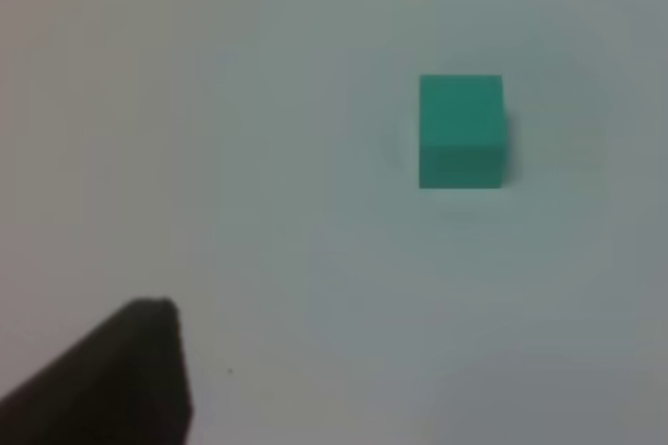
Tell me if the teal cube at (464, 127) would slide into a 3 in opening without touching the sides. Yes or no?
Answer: yes
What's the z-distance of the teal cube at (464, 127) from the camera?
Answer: 15.2 in
